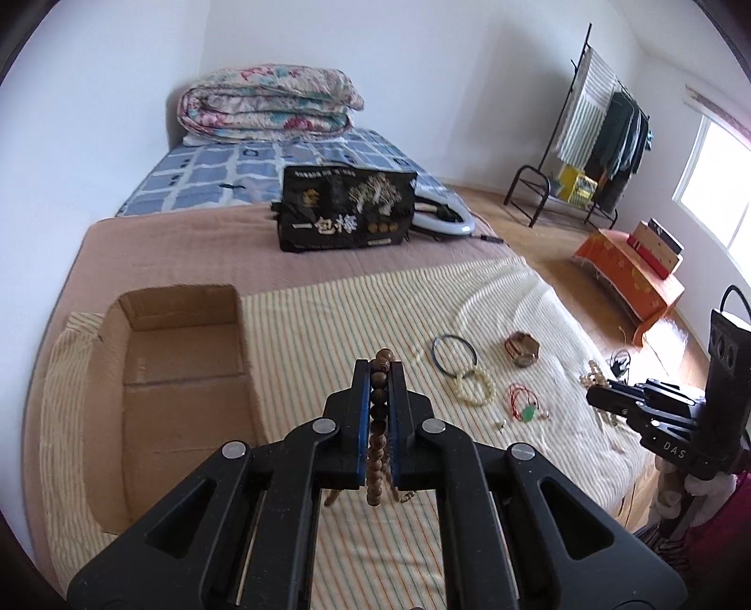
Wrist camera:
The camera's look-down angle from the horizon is 43°.
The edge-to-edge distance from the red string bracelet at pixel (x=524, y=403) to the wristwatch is 3.5 centimeters.
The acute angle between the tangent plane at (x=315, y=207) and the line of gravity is 16°.
